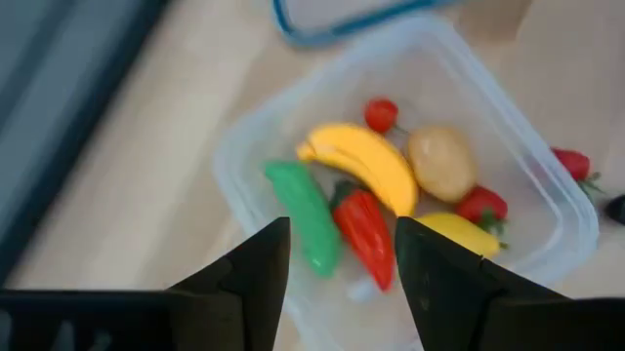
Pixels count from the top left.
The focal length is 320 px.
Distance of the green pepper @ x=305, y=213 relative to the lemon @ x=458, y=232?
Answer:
about 3.9 inches
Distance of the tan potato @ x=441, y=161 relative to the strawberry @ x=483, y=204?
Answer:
about 1.5 inches
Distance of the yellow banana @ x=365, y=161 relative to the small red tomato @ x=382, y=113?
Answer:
about 1.7 inches
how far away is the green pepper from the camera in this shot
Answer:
about 8.7 inches
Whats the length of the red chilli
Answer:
about 2.6 inches
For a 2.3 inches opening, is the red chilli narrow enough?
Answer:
yes
